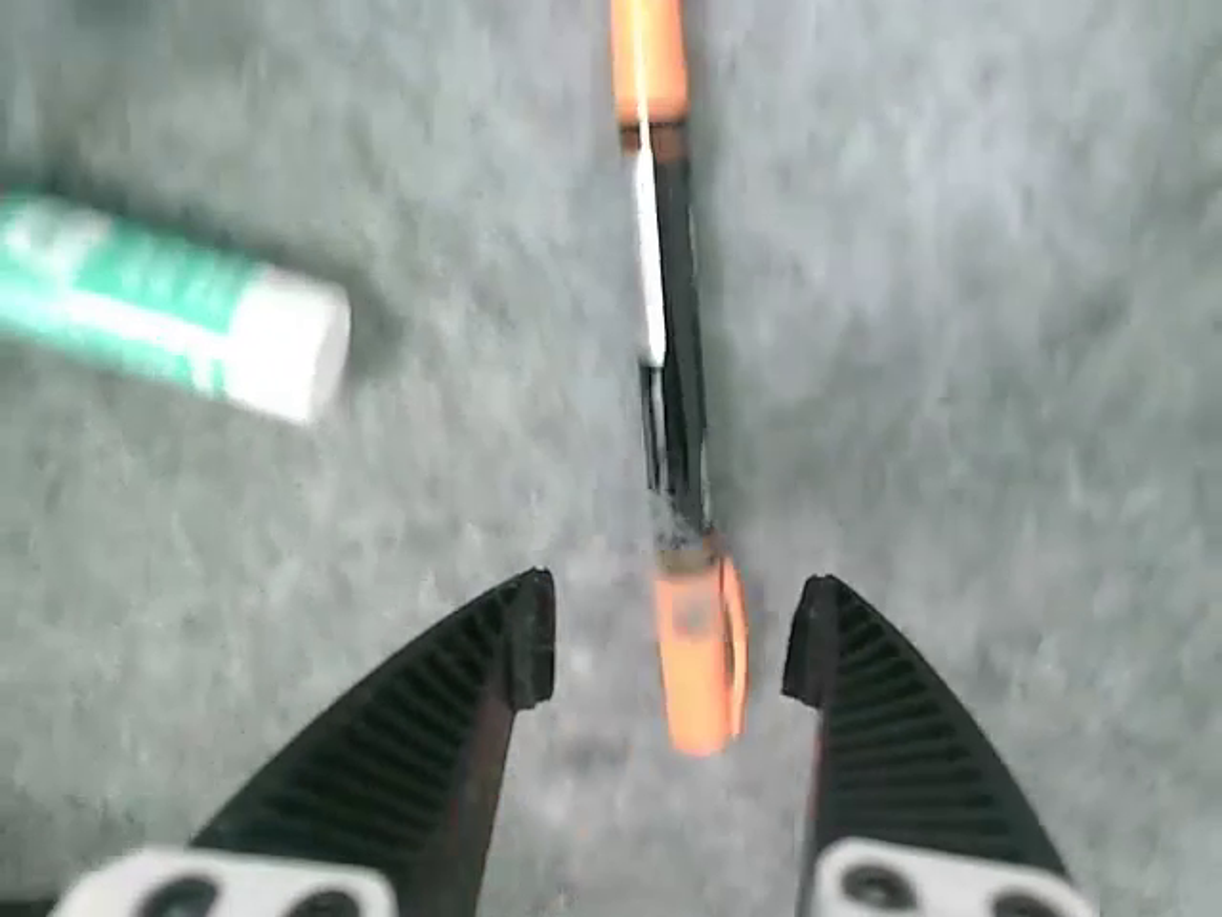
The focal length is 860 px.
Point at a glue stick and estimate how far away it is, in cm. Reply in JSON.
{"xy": [184, 325], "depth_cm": 12.5}
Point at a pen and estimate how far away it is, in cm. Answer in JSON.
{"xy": [671, 381], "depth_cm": 14.2}
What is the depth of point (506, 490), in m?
0.158
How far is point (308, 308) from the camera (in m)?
0.129
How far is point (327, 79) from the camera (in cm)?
13.1
